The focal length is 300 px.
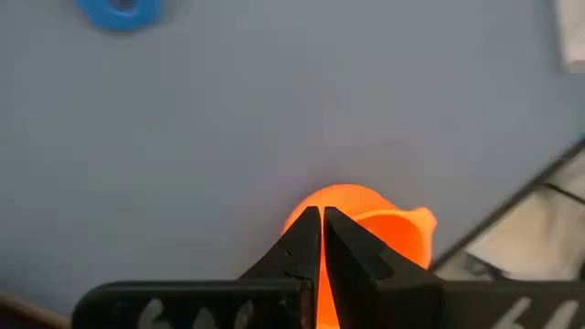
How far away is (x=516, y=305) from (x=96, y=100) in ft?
0.555

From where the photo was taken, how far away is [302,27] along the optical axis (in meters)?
0.158

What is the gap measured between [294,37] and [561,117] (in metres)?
0.254

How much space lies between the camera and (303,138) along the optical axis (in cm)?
18.5

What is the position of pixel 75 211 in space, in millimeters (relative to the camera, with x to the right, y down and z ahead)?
(-119, 24, 159)

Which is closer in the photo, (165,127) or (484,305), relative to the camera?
(484,305)

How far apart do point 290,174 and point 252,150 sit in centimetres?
3.0

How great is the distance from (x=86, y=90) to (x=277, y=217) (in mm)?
129

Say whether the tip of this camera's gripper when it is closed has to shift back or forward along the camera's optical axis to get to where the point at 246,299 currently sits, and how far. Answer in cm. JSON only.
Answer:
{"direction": "back", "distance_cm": 7.4}

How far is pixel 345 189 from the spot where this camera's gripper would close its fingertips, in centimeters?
9.4

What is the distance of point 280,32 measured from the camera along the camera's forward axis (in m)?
0.155

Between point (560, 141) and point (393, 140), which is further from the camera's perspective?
point (560, 141)

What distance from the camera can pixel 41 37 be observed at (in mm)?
125

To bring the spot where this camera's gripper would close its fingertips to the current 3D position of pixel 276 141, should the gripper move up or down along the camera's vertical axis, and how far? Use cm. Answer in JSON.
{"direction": "up", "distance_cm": 3.5}

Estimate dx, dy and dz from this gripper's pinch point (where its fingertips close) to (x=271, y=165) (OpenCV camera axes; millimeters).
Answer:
(-25, -20, 76)

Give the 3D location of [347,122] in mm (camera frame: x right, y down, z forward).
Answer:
(34, -28, 191)

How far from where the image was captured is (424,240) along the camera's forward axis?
161mm

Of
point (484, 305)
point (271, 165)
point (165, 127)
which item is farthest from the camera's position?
point (271, 165)

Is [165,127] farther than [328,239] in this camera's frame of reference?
Yes

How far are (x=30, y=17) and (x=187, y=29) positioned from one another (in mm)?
61

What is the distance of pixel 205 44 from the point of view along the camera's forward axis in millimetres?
146

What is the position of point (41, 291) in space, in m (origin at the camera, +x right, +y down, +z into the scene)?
(-0.148, 0.073, 0.171)

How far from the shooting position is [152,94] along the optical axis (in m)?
0.148

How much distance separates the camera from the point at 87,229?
165 mm

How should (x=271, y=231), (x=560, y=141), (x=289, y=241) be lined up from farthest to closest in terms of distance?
(x=560, y=141), (x=271, y=231), (x=289, y=241)

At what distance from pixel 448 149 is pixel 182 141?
0.192m

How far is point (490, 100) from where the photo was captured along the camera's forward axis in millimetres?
222
